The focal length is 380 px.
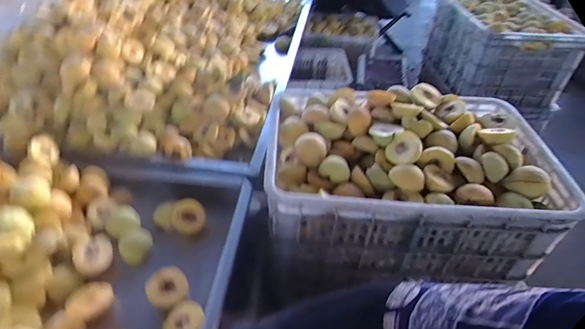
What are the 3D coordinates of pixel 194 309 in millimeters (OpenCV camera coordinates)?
(-150, 221, 568)

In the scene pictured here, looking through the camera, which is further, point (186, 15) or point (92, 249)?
point (186, 15)

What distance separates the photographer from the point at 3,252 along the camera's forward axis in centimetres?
54.8

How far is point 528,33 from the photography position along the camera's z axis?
1.130 meters

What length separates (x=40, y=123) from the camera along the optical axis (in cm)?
84.8

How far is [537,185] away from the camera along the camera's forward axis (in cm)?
64.4

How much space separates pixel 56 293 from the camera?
0.590 meters

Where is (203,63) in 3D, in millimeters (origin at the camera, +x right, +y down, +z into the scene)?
(-259, -293, 1071)

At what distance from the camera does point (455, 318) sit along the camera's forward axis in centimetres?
29.4

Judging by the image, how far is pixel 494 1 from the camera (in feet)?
4.308

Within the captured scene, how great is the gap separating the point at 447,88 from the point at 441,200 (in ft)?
2.936

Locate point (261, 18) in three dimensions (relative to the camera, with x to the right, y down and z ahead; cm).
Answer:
(-13.5, -62.8, 160.2)

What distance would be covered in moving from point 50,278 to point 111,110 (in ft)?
1.380

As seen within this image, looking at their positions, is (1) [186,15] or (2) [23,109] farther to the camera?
(1) [186,15]

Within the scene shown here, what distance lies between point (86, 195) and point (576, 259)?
1336 millimetres

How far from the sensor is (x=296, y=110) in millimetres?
867

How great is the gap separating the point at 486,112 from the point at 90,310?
858 mm

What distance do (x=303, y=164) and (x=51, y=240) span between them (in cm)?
45.7

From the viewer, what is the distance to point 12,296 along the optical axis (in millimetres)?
542

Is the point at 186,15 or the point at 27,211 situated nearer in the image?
the point at 27,211

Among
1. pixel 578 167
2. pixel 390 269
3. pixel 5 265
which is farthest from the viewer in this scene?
pixel 578 167

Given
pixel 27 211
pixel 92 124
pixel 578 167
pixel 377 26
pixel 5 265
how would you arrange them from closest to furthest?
pixel 5 265 → pixel 27 211 → pixel 92 124 → pixel 578 167 → pixel 377 26

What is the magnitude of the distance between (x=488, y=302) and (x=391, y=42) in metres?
2.235
